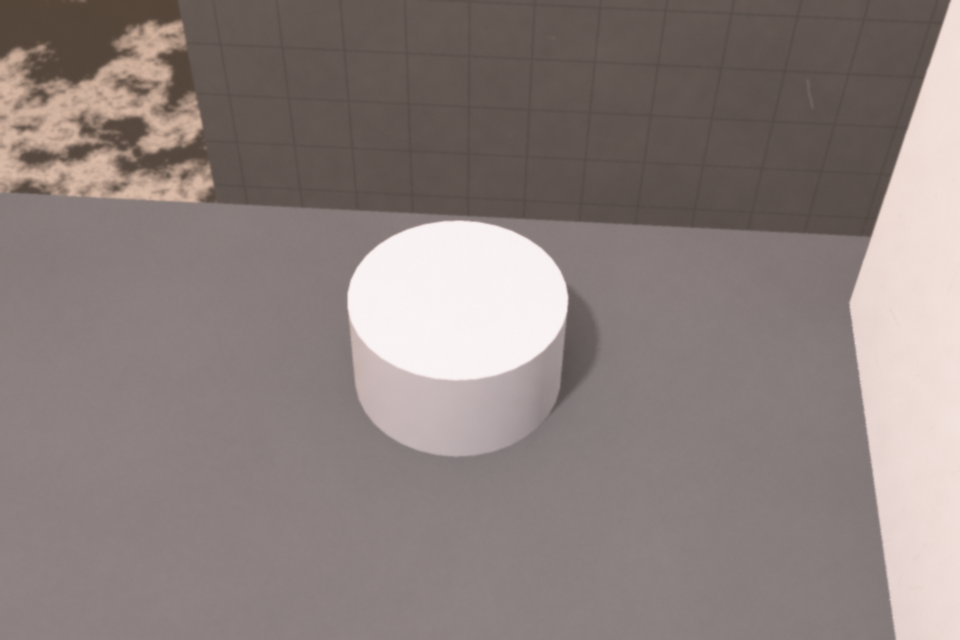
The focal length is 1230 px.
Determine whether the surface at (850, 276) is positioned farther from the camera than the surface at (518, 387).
Yes.

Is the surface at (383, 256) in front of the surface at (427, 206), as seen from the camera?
Yes.

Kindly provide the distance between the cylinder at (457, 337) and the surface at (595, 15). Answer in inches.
17.8 in.

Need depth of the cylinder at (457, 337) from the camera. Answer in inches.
8.2 in.

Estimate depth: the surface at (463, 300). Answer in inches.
8.5 in.

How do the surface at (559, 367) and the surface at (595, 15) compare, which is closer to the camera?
The surface at (559, 367).

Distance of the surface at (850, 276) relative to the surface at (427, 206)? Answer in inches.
19.5 in.

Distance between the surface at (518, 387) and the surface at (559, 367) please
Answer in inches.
0.6 in.

